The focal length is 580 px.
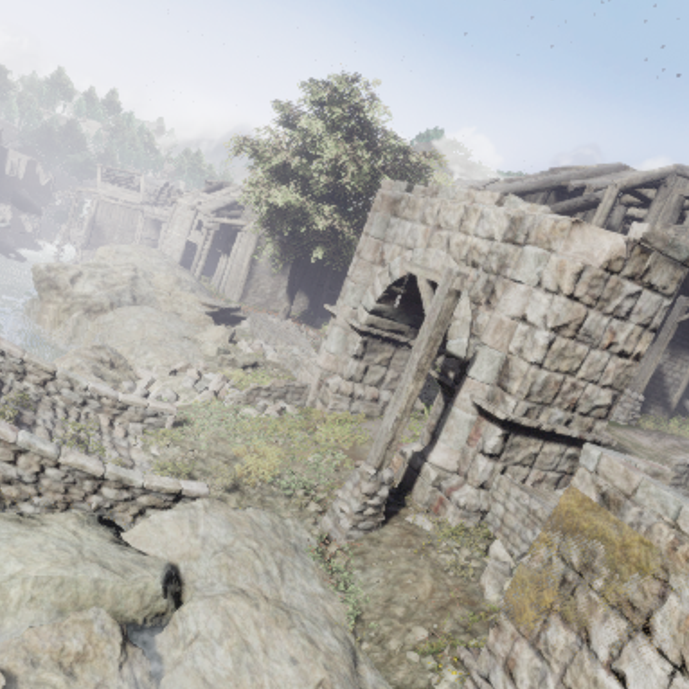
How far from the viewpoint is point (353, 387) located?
15.6 meters

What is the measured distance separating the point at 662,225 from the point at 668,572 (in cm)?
1990

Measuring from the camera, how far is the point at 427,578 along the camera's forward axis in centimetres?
894

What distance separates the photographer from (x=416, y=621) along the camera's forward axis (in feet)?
26.9

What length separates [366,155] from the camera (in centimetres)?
2806

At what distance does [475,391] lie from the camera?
11021mm

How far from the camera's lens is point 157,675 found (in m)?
6.81

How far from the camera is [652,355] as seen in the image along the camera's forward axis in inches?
838

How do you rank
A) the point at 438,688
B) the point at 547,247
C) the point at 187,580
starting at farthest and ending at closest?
the point at 547,247, the point at 187,580, the point at 438,688

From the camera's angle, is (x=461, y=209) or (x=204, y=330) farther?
(x=204, y=330)

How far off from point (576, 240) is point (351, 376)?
6.91 meters

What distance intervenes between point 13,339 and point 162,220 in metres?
44.3

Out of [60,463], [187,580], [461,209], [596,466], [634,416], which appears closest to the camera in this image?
[596,466]

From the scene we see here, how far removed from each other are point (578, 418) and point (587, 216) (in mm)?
21625

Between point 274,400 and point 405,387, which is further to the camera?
point 274,400

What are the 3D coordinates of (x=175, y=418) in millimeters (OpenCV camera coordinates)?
(-4074, 1791, 13390)

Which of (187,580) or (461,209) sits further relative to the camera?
(461,209)

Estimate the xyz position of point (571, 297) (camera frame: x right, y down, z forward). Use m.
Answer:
(3.78, -0.74, 10.23)

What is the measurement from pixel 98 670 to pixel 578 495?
584cm

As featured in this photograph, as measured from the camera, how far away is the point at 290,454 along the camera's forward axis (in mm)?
12830

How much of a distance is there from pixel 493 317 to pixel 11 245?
52.5 metres

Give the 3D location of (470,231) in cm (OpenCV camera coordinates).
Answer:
(258, -232, 1262)

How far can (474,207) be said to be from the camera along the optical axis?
12724 mm
